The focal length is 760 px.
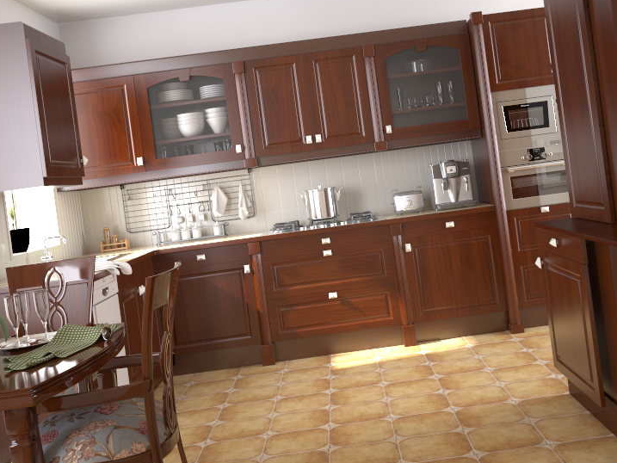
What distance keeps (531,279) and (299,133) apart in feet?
5.77

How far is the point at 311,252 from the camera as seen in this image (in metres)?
4.85

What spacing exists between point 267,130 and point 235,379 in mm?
1570

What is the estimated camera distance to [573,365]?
10.3 feet

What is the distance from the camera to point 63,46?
13.5ft

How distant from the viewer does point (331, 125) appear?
4.91 metres

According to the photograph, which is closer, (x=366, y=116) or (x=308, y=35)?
(x=366, y=116)

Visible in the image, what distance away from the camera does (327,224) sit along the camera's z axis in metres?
5.01

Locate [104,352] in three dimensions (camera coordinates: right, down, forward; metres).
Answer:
(-0.53, 0.31, 2.05)

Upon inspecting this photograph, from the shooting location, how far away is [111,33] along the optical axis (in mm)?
5375

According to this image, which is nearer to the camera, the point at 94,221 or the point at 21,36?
the point at 21,36

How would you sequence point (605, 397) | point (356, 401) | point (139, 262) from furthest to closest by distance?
point (139, 262) → point (356, 401) → point (605, 397)

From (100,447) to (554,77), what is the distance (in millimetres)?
2481

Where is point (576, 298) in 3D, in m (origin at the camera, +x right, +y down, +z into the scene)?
(1.05, 0.26, 2.96)

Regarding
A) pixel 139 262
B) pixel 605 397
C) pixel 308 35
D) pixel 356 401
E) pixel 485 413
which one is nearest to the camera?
pixel 605 397

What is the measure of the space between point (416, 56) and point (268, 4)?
1.19 metres

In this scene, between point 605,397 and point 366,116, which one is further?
point 366,116

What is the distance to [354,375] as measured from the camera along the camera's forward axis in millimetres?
4336

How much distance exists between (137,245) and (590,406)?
337 cm

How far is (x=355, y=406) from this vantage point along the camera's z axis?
12.4ft

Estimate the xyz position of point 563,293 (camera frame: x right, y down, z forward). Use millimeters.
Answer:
(1063, 260, 3147)

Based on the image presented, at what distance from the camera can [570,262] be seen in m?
2.98

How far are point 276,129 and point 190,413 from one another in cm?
186
